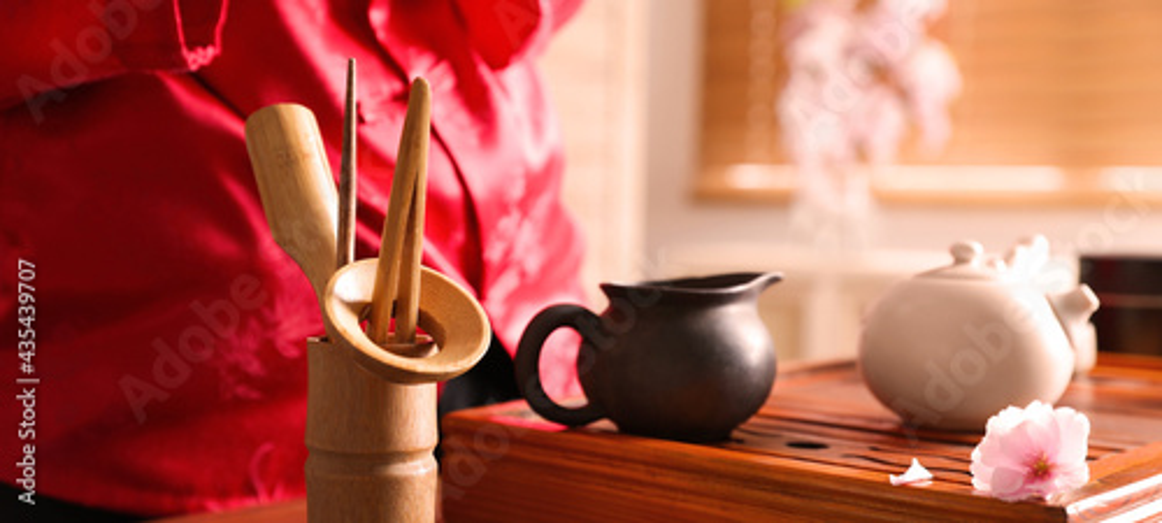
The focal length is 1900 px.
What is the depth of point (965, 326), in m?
0.991
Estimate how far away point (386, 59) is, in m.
1.061
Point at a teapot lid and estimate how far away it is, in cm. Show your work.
Location: (967, 263)
Edges: (919, 275), (1000, 261)
Span in pixels = √((1000 - 919)² + (275 - 261)²) = 82 px
True span ≈ 4.5 cm
Distance = focal length × true span / span in pixels = 1900 × 4.5 / 82 = 104.3 cm
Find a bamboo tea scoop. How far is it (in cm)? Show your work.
Location: (296, 187)
Edges: (273, 105), (321, 301)
Span in pixels = √((321 - 273)² + (301 - 105)²) = 202 px
True span ≈ 8.5 cm
Distance = focal length × true span / span in pixels = 1900 × 8.5 / 202 = 80.0 cm
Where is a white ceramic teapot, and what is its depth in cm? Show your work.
Location: (974, 338)
Edges: (861, 368), (1095, 307)
Span in pixels = √((1095 - 861)² + (368 - 307)²) = 242 px
True span ≈ 12.7 cm
Distance = focal length × true span / span in pixels = 1900 × 12.7 / 242 = 99.7 cm
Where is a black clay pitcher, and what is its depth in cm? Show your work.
Location: (663, 356)
Edges: (517, 373), (772, 347)
Span in pixels = √((772 - 517)² + (373 - 347)²) = 256 px
True span ≈ 12.5 cm
Distance = focal length × true span / span in pixels = 1900 × 12.5 / 256 = 92.8 cm
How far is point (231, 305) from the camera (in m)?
1.001
